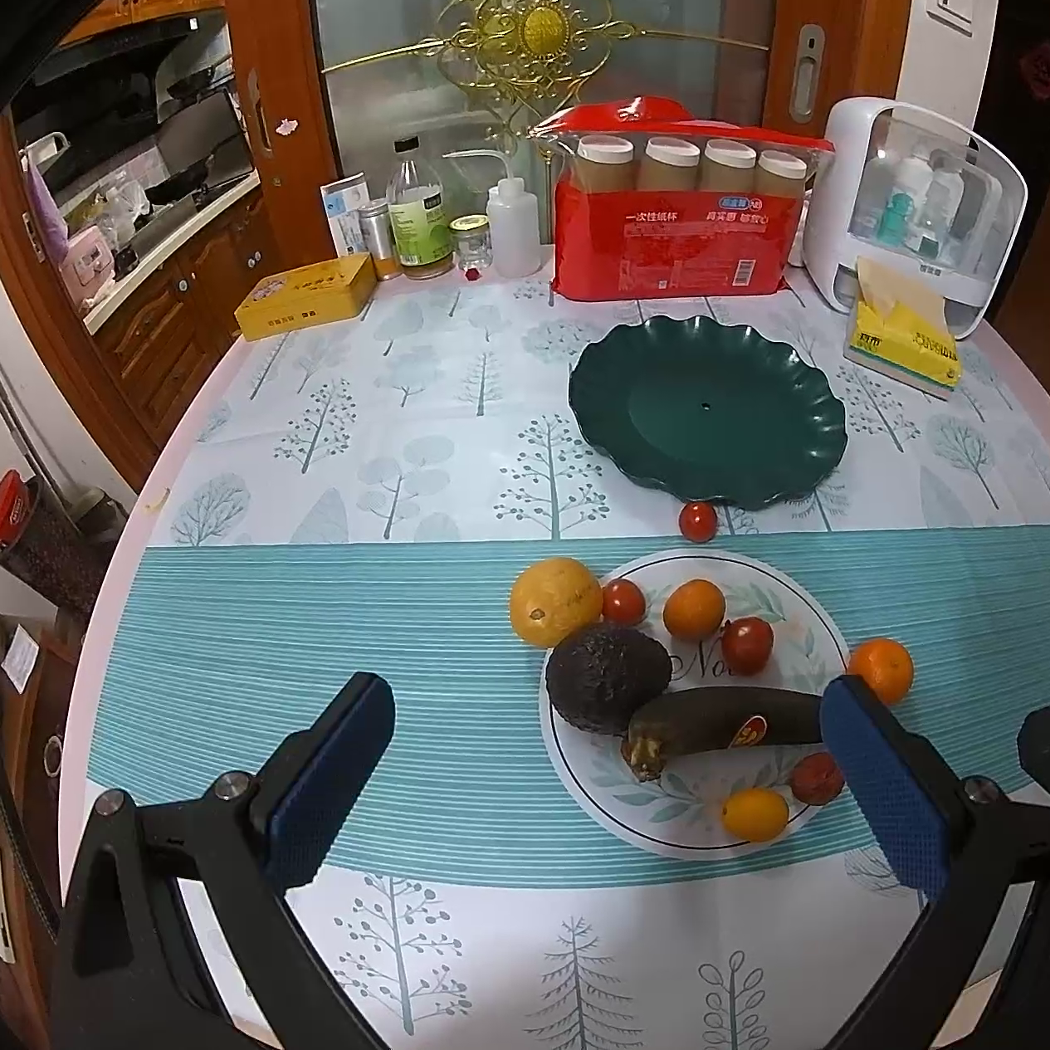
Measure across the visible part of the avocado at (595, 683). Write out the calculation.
Physical span: about 6.1 cm
Endpoints: (564, 719), (641, 632)
Apparent span = sqrt((641 - 564)^2 + (719 - 632)^2) = 116 px
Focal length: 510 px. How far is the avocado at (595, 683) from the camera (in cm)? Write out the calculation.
Distance = focal length * physical span / apparent span = 510 * 6.1 / 116 = 26.8 cm
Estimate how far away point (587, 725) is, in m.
0.249
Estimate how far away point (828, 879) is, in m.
0.227
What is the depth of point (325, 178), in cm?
51.5
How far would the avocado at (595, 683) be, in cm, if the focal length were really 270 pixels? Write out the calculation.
Distance = focal length * physical span / apparent span = 270 * 6.1 / 116 = 14.2 cm
